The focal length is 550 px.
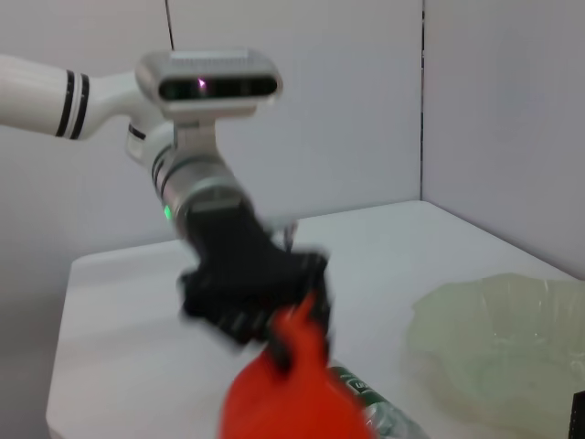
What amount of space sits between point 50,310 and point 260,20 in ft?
1.81

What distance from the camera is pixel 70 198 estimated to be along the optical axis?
32.73 inches

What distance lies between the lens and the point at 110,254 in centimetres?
85.0

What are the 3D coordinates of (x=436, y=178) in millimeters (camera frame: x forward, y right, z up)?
(953, 237, 72)

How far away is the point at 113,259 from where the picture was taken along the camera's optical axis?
32.64 inches

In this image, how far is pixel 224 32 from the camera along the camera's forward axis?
0.82m

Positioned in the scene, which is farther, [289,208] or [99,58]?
[289,208]

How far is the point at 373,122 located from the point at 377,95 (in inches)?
1.72

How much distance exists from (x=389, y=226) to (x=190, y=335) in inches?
15.74

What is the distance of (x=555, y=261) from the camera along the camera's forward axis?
72.1 cm

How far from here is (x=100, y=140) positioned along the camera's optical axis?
81.6 cm

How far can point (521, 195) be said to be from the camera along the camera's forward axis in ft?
2.49

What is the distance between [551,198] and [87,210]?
0.66 meters

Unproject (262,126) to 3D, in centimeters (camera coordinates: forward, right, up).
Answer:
(88.1, -5.7, 15.0)

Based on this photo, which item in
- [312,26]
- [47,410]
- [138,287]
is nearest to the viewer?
[47,410]

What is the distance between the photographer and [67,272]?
33.99 inches

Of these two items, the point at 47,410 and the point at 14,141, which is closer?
the point at 47,410
